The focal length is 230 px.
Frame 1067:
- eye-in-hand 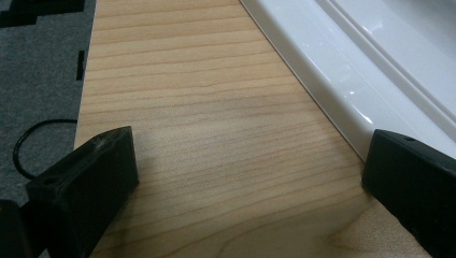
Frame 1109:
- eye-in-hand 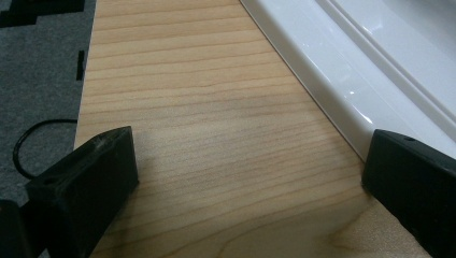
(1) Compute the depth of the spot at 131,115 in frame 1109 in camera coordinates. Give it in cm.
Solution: 10.8
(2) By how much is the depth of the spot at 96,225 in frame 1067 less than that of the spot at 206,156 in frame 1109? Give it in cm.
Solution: 3.9
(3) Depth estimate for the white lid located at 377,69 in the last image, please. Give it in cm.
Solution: 11.4
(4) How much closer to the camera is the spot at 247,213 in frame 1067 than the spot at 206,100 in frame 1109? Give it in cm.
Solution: 2.1
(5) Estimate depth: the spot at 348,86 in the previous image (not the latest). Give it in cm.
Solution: 10.5
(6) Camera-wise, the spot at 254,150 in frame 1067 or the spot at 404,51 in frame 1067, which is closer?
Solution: spot at 254,150 in frame 1067
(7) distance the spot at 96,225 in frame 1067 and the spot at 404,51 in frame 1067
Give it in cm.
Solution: 15.7
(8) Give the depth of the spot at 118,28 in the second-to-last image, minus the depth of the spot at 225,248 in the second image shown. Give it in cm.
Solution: 4.5
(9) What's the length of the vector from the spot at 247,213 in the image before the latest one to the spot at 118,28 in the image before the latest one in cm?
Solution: 12.0
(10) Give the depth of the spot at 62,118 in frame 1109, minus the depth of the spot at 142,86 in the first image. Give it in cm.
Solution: 66.8
